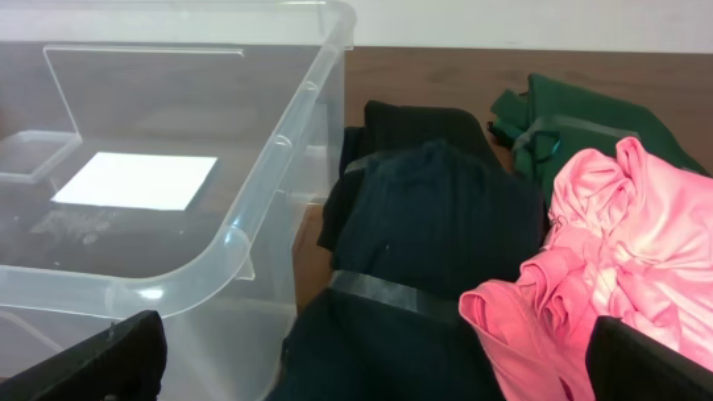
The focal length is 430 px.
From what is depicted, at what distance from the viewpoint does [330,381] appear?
0.682ft

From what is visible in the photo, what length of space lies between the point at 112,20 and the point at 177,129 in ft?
0.338

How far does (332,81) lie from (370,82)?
26.2 cm

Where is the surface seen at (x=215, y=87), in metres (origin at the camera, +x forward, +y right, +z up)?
(0.375, -0.122, 0.098)

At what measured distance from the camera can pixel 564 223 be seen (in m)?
0.257

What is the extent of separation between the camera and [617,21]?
0.515m

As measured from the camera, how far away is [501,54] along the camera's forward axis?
550mm

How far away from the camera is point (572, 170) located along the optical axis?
0.266 m

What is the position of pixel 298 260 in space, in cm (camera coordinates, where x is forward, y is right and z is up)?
(31.1, -4.1, -4.3)

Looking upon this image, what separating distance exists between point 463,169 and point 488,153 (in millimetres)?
87

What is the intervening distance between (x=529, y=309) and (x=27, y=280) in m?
0.204

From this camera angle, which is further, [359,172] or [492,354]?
[359,172]

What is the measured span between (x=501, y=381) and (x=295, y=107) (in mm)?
161

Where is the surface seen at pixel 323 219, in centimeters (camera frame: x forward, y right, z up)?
(30.7, -2.3, -1.3)

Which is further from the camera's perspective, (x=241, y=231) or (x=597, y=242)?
(x=597, y=242)

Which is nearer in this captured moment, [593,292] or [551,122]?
[593,292]

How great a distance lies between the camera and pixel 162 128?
1.353 feet

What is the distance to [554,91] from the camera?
34.7 cm

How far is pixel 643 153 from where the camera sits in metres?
0.242

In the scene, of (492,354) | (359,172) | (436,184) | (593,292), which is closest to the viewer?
(492,354)

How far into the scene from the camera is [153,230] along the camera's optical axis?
0.329 meters

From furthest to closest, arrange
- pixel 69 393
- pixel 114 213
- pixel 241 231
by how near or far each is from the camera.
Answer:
1. pixel 114 213
2. pixel 241 231
3. pixel 69 393

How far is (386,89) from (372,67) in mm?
62
